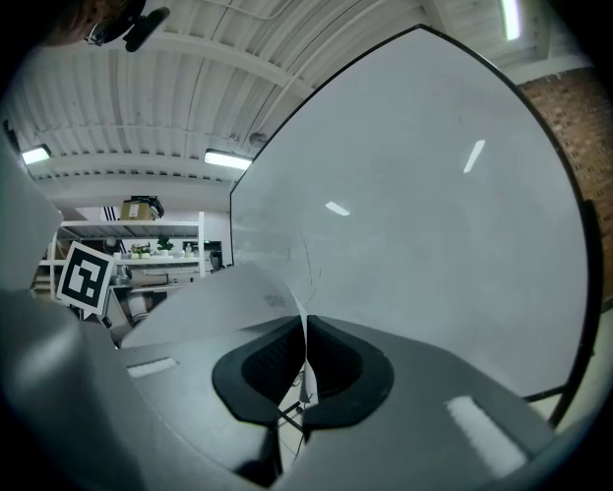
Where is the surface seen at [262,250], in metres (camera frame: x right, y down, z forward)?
(-0.164, 0.018, 0.537)

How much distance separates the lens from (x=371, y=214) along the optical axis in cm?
25.5

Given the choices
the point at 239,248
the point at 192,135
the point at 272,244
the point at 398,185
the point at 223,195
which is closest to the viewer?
the point at 398,185

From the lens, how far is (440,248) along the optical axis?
0.175m

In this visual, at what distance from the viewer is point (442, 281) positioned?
171mm

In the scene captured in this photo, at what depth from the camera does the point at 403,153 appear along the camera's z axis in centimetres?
20.5

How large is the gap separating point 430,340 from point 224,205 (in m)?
2.958

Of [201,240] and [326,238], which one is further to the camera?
[201,240]

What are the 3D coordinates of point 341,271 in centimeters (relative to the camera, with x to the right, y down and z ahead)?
(7.3, 5.3, 29.8)

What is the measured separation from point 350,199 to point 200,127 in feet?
6.748

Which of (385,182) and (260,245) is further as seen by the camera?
(260,245)

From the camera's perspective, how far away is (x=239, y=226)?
28.19 inches

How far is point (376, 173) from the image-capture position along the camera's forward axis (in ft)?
0.800

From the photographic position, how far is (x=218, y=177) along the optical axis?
2.166 meters

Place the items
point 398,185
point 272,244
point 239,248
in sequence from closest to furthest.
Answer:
point 398,185 → point 272,244 → point 239,248

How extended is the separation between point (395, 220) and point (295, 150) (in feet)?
1.190

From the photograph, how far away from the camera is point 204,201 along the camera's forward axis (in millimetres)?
2159

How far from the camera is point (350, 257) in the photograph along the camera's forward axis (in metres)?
0.285

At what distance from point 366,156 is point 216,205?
2787 millimetres

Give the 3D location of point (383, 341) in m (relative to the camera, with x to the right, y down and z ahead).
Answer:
(0.119, 0.150, 0.192)

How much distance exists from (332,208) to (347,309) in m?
0.218

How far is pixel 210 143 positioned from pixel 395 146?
2207 millimetres

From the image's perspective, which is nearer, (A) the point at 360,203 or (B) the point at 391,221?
(B) the point at 391,221
